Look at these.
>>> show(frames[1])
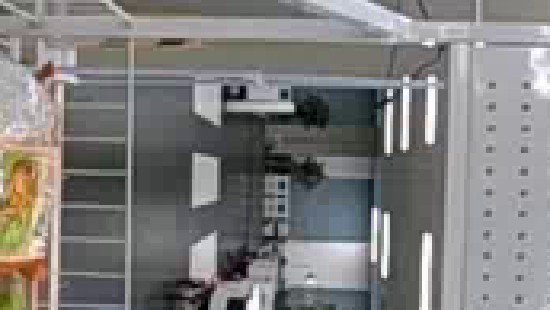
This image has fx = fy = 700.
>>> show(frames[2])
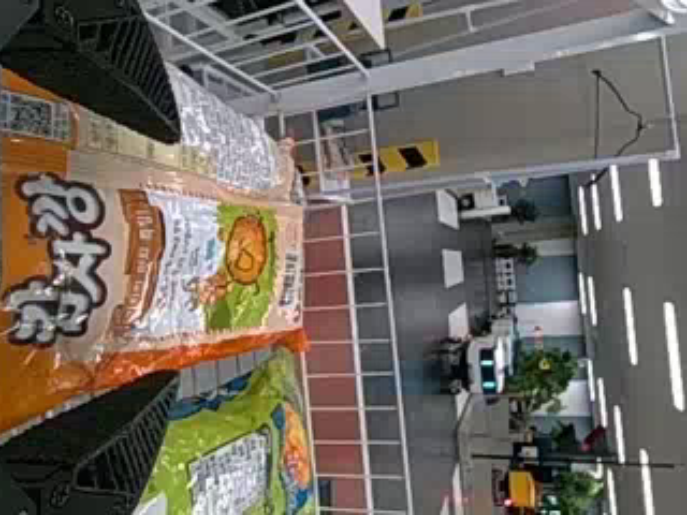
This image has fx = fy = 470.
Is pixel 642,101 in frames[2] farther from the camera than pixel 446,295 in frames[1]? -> Yes
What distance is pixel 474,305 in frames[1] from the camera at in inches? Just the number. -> 21.2
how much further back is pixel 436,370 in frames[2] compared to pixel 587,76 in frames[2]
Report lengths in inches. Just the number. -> 165.2
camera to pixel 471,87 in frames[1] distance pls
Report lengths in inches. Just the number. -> 21.0
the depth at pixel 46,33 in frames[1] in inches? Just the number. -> 21.4
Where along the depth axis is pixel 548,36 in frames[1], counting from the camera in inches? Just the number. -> 21.0
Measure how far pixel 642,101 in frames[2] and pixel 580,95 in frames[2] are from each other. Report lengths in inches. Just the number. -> 8.6
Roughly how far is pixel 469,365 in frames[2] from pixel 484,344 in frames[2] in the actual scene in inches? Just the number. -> 13.5
